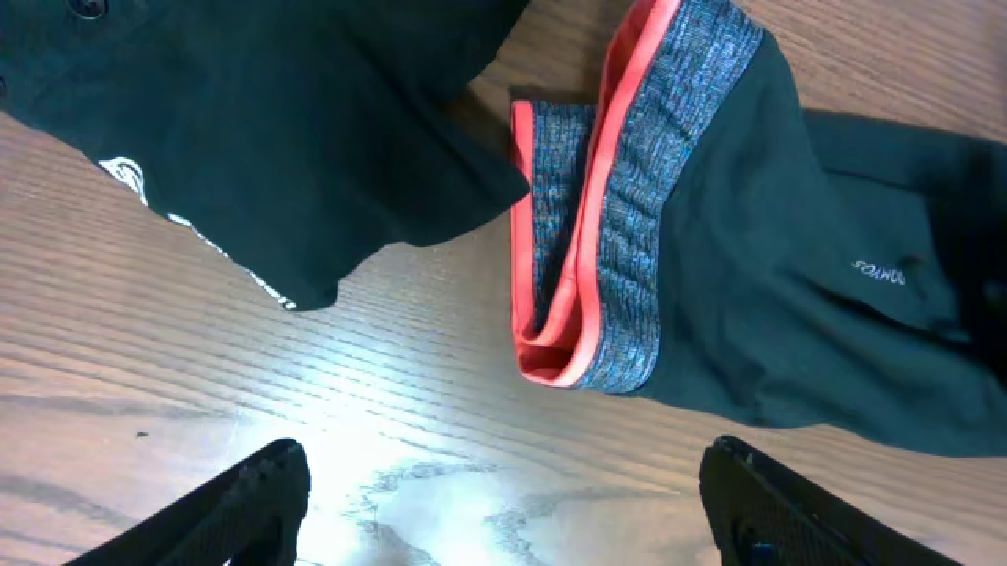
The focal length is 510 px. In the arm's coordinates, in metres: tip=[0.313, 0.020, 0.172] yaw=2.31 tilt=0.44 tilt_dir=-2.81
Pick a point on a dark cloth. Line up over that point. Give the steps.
Dark cloth: pixel (249, 107)
Spot straight below the gripper: (443, 327)
Error right in the image ~ -0.078 m
Error up in the image ~ 0.094 m
Image right, in the arm's axes = (cos(yaw), sin(yaw)) = (cos(2.31), sin(2.31)) = (-0.674, 0.739)
Image up, in the arm's axes = (-sin(yaw), cos(yaw)) = (-0.739, -0.674)
Move = error right * image right + error up * image up = -0.078 * (-0.674, 0.739) + 0.094 * (-0.739, -0.674) = (-0.017, -0.121) m
New position = tip + move = (0.313, 0.020) + (-0.017, -0.121) = (0.296, -0.101) m
Distance to move = sqrt((-0.017)**2 + (-0.121)**2) = 0.122 m
Already lined up (within 0.02 m)? 0.122 >= 0.02, so no
